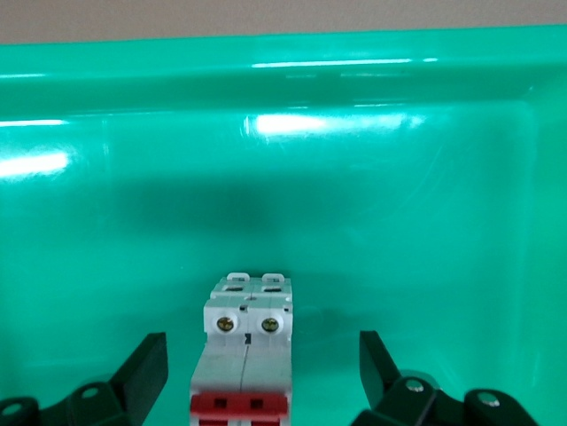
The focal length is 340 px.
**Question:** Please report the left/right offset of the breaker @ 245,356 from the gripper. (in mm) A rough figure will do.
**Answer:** My estimate is 5 mm to the left.

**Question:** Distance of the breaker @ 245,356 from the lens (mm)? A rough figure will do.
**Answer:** It's 129 mm away.

